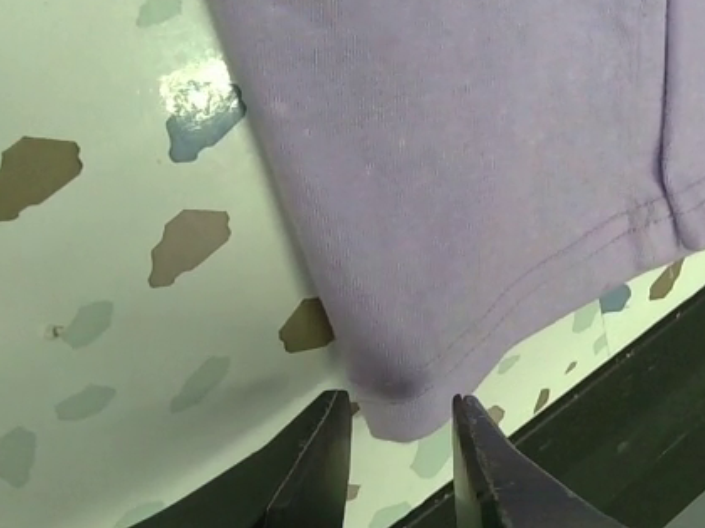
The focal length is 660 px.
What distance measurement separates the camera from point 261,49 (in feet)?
0.438

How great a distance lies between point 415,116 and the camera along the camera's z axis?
0.153 meters

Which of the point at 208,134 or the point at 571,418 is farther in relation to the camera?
the point at 571,418

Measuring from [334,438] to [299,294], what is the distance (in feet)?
0.146

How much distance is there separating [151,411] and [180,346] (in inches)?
0.66

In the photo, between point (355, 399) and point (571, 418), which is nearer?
point (355, 399)

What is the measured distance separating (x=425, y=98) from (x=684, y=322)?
14.5cm

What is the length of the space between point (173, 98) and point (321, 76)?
3.0cm

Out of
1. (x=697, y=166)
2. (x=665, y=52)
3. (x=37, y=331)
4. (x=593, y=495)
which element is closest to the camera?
(x=37, y=331)

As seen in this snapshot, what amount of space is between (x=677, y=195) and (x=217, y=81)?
0.477 feet

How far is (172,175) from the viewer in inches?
5.34

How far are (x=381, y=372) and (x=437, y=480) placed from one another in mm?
60

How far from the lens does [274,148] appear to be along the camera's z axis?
142mm

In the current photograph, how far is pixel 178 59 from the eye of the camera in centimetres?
12.8

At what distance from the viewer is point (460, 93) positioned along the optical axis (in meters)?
0.156

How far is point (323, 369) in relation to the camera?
16.9cm

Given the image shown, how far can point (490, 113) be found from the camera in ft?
0.529

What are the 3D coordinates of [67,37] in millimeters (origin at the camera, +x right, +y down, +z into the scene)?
(-48, -39, 120)

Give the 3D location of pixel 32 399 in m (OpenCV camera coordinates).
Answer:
(-0.064, 0.028, 0.140)

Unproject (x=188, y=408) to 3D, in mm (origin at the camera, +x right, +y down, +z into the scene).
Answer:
(-37, 34, 156)

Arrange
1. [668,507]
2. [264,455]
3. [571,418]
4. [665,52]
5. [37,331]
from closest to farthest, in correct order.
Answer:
[264,455] → [37,331] → [665,52] → [571,418] → [668,507]

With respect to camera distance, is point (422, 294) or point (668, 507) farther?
point (668, 507)

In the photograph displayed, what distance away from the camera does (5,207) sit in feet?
0.411
